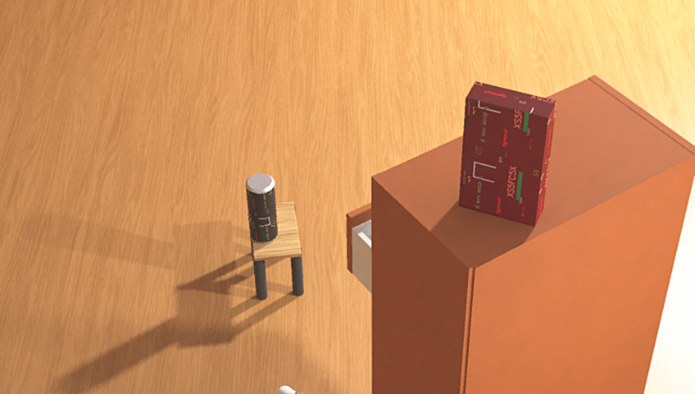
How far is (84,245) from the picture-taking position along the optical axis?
2.470 m

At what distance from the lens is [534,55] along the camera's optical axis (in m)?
2.938

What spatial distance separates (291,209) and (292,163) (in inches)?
11.84

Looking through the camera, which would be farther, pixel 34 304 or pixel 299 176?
pixel 299 176

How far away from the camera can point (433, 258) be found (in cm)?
153.7

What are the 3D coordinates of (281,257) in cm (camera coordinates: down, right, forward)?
(11.2, -12.3, 227.5)

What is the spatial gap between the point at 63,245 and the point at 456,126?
0.899 metres

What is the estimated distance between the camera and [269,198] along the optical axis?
7.300 feet

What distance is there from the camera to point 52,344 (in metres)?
2.273

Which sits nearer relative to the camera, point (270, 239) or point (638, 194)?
point (638, 194)

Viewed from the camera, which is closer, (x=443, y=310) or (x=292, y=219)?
(x=443, y=310)

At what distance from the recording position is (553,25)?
3.033m

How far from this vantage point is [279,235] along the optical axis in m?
2.312

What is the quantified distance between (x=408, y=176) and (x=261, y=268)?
754 millimetres

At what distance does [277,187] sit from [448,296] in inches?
43.16

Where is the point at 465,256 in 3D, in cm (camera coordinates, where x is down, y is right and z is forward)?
(7.2, 14.3, 148.3)

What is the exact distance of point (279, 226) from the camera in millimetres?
2332
